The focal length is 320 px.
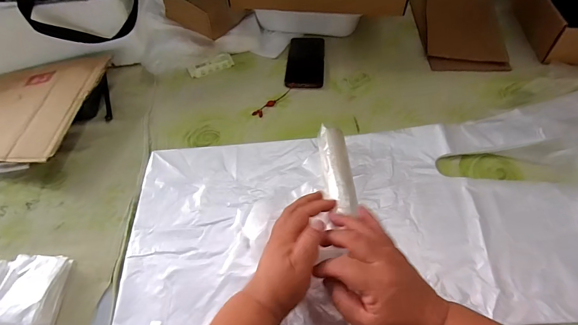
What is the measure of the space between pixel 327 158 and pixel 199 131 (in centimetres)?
24.7

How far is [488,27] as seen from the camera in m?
0.69

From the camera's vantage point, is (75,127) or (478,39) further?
(478,39)

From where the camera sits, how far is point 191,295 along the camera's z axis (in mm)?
414

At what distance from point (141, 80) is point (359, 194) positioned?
50.0 cm

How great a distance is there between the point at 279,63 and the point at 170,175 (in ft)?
1.09

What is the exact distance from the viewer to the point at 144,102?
626 mm

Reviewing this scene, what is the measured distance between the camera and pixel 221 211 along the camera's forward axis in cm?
48.1

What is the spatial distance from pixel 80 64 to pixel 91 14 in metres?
0.10

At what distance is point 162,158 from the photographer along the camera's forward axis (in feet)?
1.78

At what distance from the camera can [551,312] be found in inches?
14.84

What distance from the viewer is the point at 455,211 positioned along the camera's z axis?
18.10 inches

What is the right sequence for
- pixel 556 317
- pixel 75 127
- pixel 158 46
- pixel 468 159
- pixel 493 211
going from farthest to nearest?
1. pixel 158 46
2. pixel 75 127
3. pixel 468 159
4. pixel 493 211
5. pixel 556 317

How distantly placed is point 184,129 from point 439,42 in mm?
555

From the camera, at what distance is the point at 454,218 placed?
45.4 cm

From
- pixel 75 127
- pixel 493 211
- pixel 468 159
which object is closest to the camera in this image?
pixel 493 211

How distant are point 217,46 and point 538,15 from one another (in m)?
0.66

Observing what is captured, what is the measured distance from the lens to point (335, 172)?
1.550 feet

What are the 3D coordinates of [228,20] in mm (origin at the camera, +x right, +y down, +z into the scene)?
(-136, -317, 716)

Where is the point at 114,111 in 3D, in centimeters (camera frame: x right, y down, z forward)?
(-33.8, -9.9, 62.0)

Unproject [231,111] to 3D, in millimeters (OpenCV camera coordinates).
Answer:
(-109, -97, 610)

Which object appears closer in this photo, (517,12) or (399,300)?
(399,300)

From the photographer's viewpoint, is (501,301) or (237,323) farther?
(501,301)
